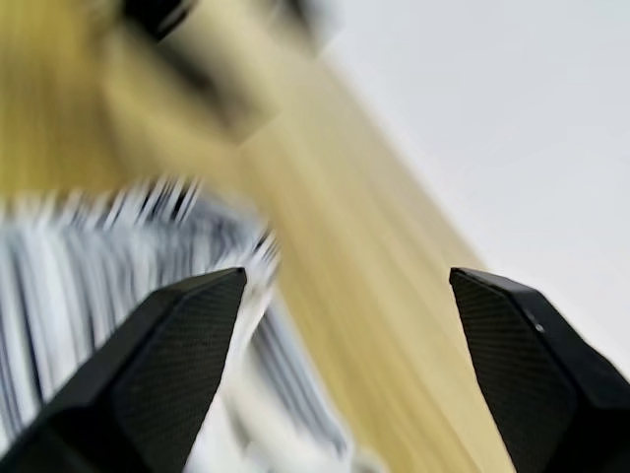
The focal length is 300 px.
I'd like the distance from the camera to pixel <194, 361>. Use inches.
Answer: 2.8 in
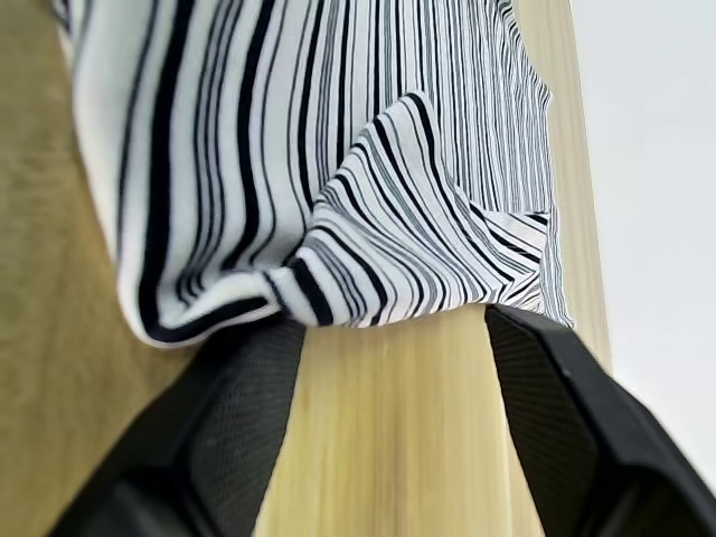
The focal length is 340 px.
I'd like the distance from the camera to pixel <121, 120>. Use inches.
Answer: 3.3 in
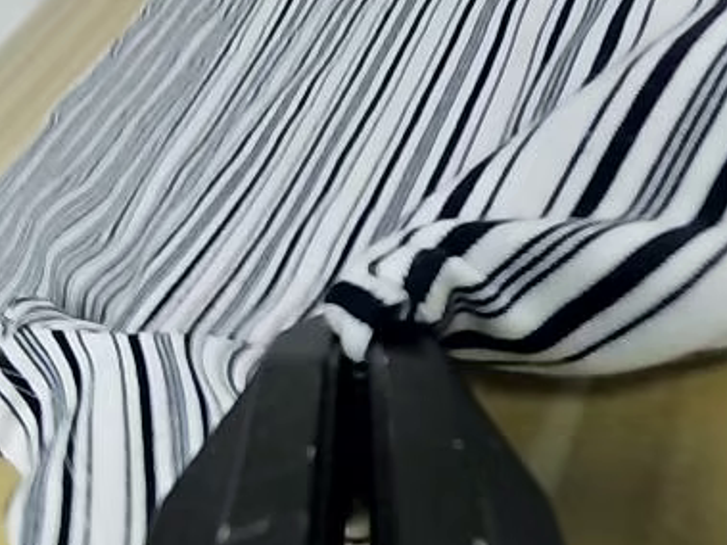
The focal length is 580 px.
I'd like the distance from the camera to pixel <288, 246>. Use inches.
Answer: 7.0 in
